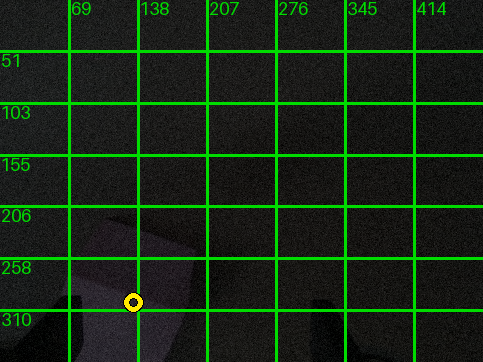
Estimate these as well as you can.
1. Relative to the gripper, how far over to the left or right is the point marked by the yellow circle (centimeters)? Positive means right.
-3.4
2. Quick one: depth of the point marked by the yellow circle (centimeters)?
19.6
